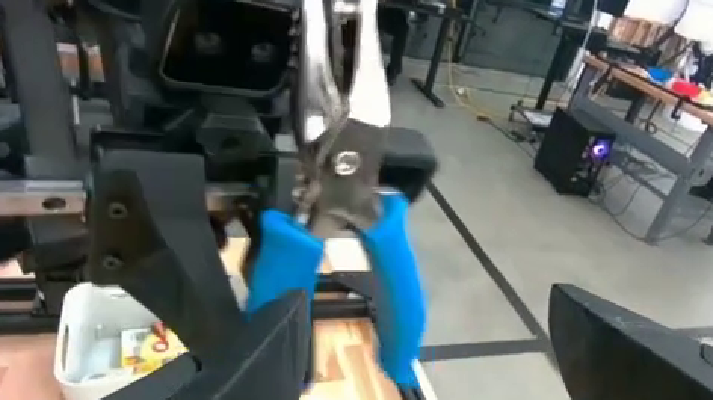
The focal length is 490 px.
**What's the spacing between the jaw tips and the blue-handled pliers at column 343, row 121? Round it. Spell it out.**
Five centimetres.

